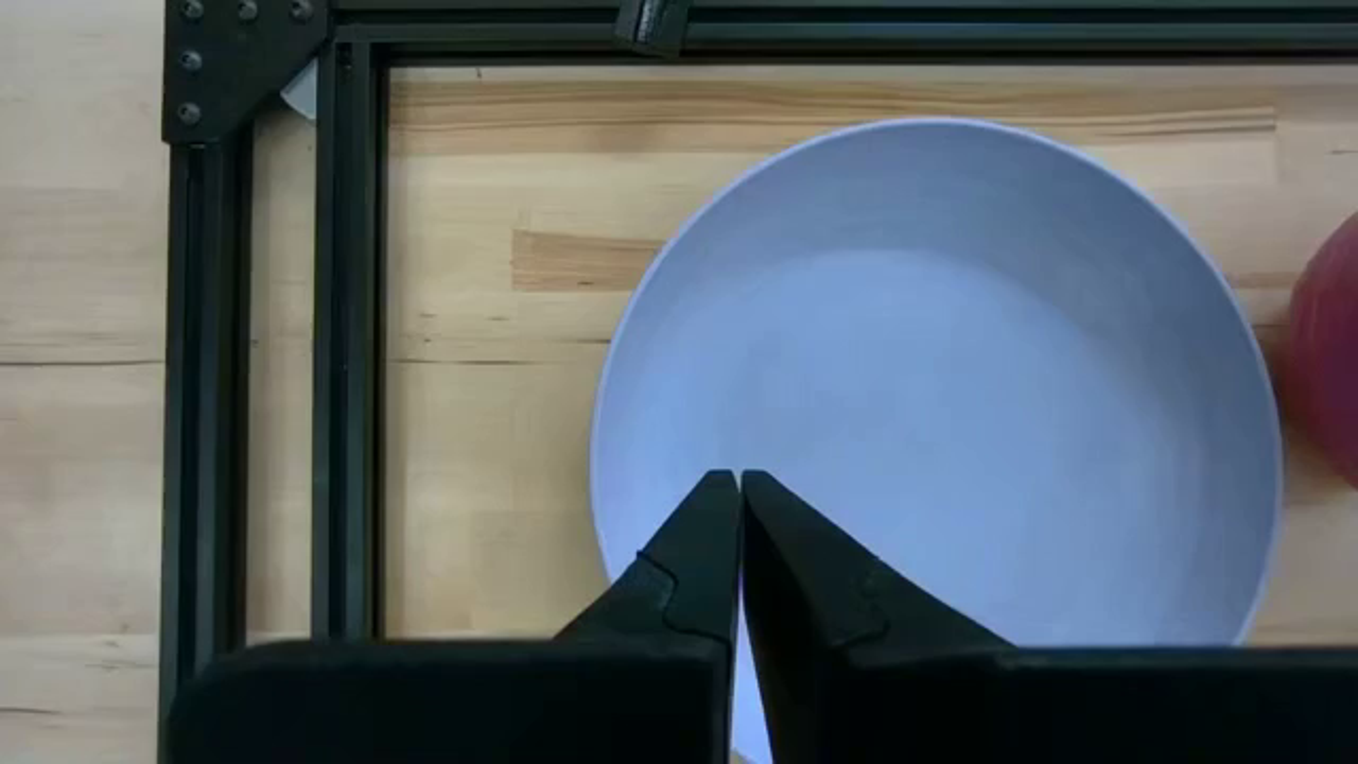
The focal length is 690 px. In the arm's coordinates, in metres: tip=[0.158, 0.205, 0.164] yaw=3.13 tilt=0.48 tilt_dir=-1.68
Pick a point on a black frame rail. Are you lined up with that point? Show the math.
Black frame rail: at (242, 43)
Going straight down, the gripper lands at: (689, 487)
Error right in the picture ≈ -0.173 m
Error up in the picture ≈ 0.169 m
Picture right, in the arm's axes = (cos(yaw), sin(yaw)) = (cos(3.13), sin(3.13)) = (-1.000, 0.012)
Picture up, in the arm's axes = (-sin(yaw), cos(yaw)) = (-0.012, -1.000)
Move = error right * picture right + error up * picture up = -0.173 * (-1.000, 0.012) + 0.169 * (-0.012, -1.000) = (0.171, -0.171) m
Goal = tip + move = (0.158, 0.205) + (0.171, -0.171) = (0.329, 0.034) m
Length of the move = sqrt(0.171^2 + (-0.171)^2) = 0.242 m
Lined up (within 0.02 m)? 0.242 >= 0.02, so no
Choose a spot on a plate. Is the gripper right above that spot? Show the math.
Plate: at (936, 330)
Going straight down, the gripper lands at: (689, 487)
Error right in the picture ≈ 0.101 m
Error up in the picture ≈ 0.064 m
Picture right, in the arm's axes = (cos(yaw), sin(yaw)) = (cos(3.13), sin(3.13)) = (-1.000, 0.012)
Picture up, in the arm's axes = (-sin(yaw), cos(yaw)) = (-0.012, -1.000)
Move = error right * picture right + error up * picture up = 0.101 * (-1.000, 0.012) + 0.064 * (-0.012, -1.000) = (-0.102, -0.063) m
Goal = tip + move = (0.158, 0.205) + (-0.102, -0.063) = (0.056, 0.142) m
Length of the move = sqrt((-0.102)^2 + (-0.063)^2) = 0.120 m
Lined up (within 0.02 m)? 0.120 >= 0.02, so no
